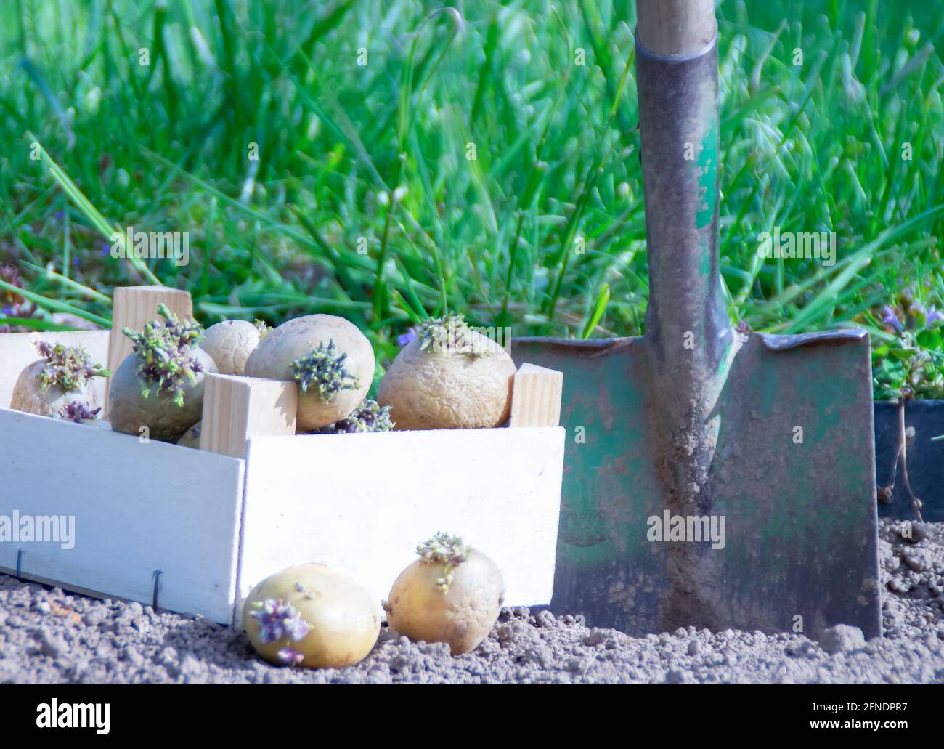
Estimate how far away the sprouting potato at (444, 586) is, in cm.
176.7
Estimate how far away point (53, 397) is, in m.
1.855
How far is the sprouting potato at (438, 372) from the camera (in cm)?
182.4
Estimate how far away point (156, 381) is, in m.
1.789
